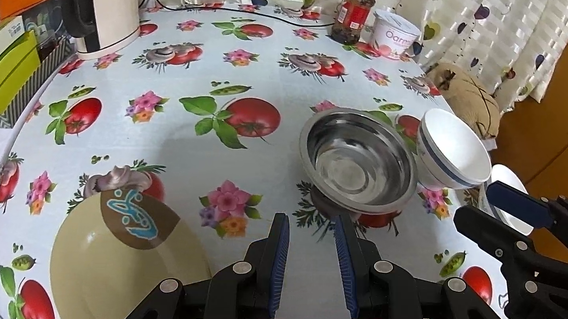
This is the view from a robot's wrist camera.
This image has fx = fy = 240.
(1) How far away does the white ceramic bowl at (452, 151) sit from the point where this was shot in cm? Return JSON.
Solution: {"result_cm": 29.1}
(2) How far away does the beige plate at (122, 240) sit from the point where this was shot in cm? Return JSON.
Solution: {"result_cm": 14.0}
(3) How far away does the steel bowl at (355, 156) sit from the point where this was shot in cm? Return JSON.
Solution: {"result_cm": 28.4}
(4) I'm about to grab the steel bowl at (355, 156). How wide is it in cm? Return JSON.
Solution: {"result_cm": 12.7}
